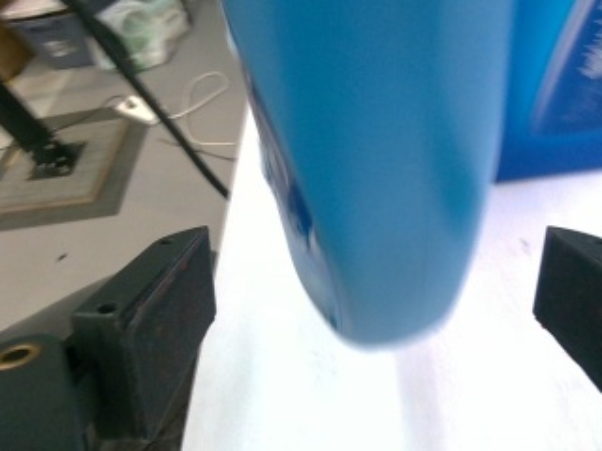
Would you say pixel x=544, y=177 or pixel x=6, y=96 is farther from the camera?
That would be pixel x=6, y=96.
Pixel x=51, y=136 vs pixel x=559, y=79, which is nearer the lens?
Closer: pixel x=559, y=79
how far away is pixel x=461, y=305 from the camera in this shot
The depth is 250mm.
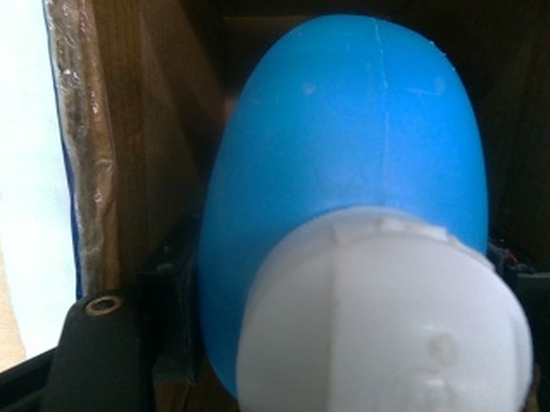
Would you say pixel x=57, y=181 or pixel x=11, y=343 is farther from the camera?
That would be pixel x=11, y=343.
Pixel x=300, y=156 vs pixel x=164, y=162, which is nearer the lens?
Closer: pixel x=300, y=156
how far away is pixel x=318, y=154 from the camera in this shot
The depth is 69mm.
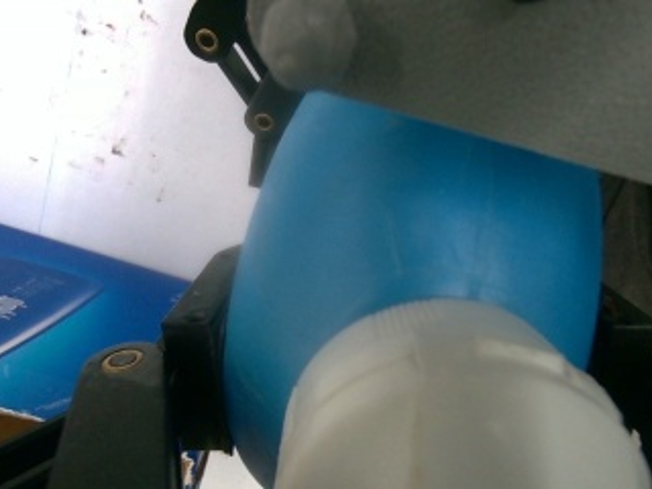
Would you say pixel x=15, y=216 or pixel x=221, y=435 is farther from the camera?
That would be pixel x=15, y=216.
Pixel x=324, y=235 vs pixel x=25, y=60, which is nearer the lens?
Closer: pixel x=324, y=235
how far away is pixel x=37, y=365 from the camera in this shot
The depth is 211mm.
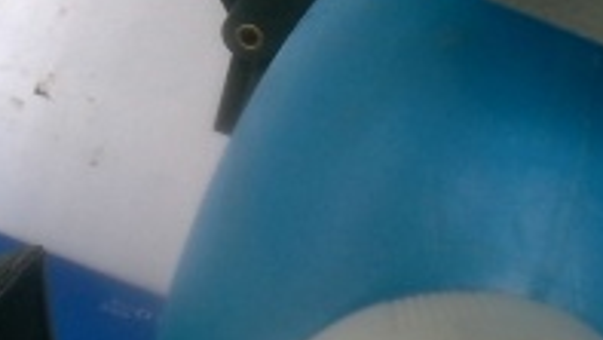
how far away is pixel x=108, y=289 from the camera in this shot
The depth is 329mm.
